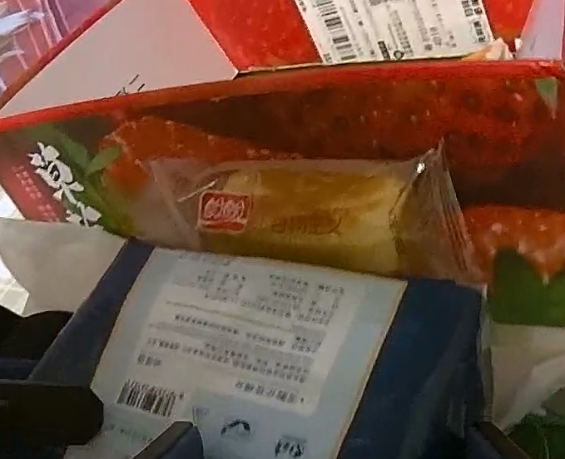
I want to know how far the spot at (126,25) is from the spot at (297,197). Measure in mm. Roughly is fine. 267 mm.
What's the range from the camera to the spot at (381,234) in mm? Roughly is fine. 199 mm.
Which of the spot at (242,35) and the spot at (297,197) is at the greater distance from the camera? The spot at (242,35).
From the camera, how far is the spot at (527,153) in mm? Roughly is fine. 191 mm.
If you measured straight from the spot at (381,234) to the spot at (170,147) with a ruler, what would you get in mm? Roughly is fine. 105 mm.
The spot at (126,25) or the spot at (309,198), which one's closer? The spot at (309,198).
